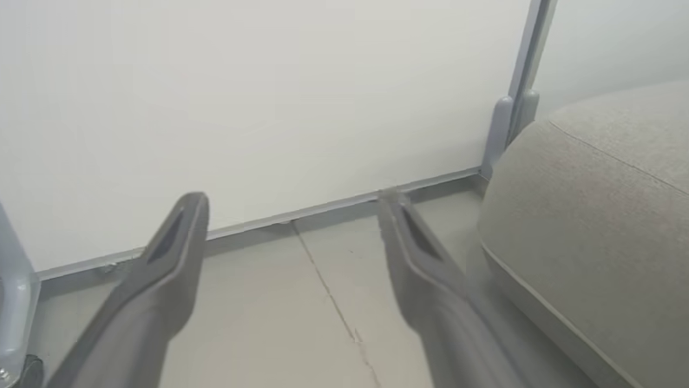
How far does the surface at (355, 142) lie from the point of view of this shot?
(1) 375 millimeters (2) 814 millimeters (3) 1200 millimeters (4) 553 millimeters
2
Give the depth of the surface at (559, 355) relative to the camera.
(1) 700 millimeters (2) 249 millimeters (3) 418 millimeters
1
Give me the depth of the surface at (276, 71).
(1) 345 millimeters (2) 662 millimeters
2
what is distance of the surface at (173, 75) to the camera
(1) 396 millimeters (2) 590 millimeters
2
Give the depth of the surface at (646, 299) relative to the camera.
(1) 244 millimeters (2) 488 millimeters
2
how far away is the surface at (587, 342) from the surface at (187, 126)
(1) 906 millimeters (2) 633 millimeters (3) 1297 millimeters
2
Please report the distance between the lens and the surface at (187, 126).
(1) 643 millimeters (2) 1100 millimeters (3) 1881 millimeters (4) 376 millimeters
1
